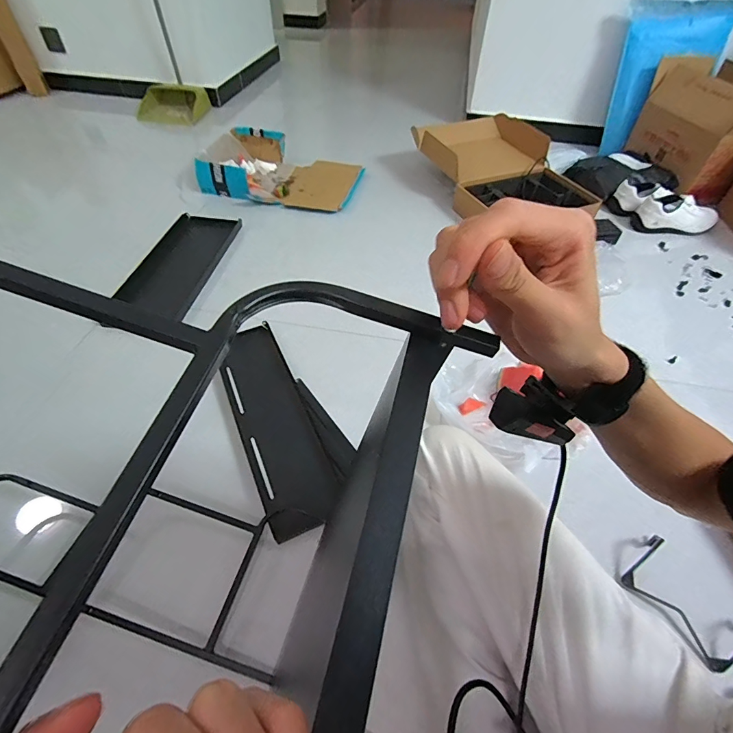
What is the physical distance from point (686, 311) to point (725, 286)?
0.629 feet

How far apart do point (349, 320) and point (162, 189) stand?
148.1 cm

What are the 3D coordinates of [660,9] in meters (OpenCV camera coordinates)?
(0.995, -1.206, 1.371)

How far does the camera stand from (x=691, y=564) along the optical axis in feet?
2.101

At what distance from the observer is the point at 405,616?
0.543 m

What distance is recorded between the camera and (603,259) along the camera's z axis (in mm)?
1131

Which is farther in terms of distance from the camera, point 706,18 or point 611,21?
point 611,21

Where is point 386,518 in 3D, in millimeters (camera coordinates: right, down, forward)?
(8, 65, 173)

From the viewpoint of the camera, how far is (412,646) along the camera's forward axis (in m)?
0.526

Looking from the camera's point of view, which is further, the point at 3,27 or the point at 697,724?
the point at 3,27

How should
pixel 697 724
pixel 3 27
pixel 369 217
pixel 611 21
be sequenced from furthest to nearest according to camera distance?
pixel 3 27 → pixel 611 21 → pixel 369 217 → pixel 697 724

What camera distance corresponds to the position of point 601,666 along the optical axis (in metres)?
0.434

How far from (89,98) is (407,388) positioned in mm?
2733

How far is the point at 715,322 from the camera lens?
103.2 cm

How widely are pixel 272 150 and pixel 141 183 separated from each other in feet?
2.471

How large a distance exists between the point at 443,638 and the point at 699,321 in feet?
3.342

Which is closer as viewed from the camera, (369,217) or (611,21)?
(369,217)

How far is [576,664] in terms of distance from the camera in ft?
1.441

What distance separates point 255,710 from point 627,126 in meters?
2.018

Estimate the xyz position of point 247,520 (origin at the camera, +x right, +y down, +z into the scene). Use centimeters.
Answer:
(-19.3, 25.0, 65.9)

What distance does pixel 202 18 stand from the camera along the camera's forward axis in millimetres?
1908

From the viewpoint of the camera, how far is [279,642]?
0.561m

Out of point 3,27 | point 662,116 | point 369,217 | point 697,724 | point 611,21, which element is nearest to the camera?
point 697,724
